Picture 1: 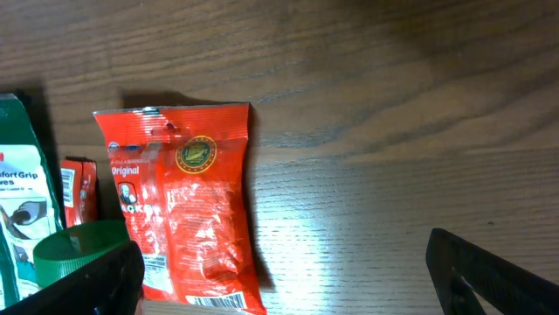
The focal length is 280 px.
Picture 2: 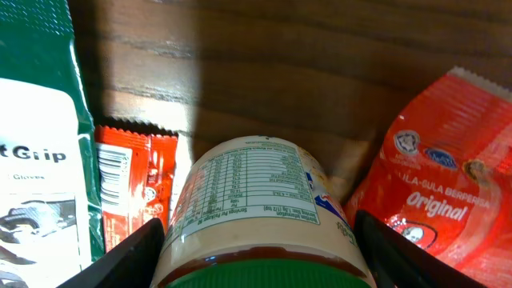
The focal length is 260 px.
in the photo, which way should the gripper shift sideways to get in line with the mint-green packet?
left
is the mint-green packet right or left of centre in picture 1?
left
